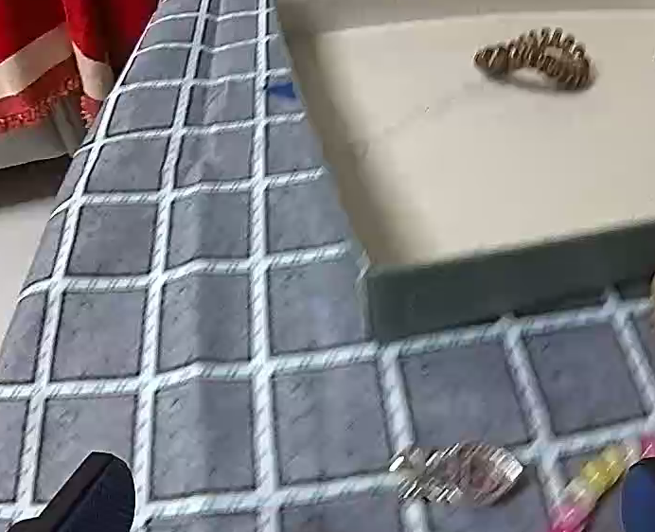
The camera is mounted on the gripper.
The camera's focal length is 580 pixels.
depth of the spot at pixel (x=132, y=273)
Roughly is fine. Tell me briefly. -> Approximately 209 millimetres.
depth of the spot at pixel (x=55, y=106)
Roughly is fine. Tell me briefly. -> Approximately 838 millimetres.
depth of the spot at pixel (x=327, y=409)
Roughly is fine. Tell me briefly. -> Approximately 167 millimetres.
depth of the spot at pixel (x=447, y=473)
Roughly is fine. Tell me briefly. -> Approximately 149 millimetres.
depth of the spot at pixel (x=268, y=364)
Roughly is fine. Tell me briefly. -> Approximately 179 millimetres.
